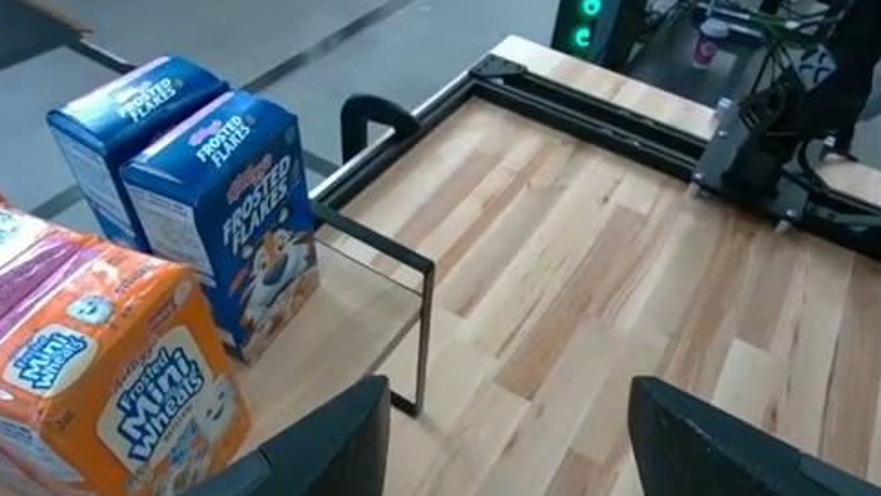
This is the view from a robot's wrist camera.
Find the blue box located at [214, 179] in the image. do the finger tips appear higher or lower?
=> Lower
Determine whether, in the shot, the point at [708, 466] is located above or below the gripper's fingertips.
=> Below
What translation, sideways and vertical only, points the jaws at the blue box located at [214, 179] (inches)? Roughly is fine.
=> Left 5 inches; up 1 inch
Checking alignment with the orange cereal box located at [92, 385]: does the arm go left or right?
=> Left
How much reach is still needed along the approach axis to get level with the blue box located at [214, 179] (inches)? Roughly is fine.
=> 6 inches
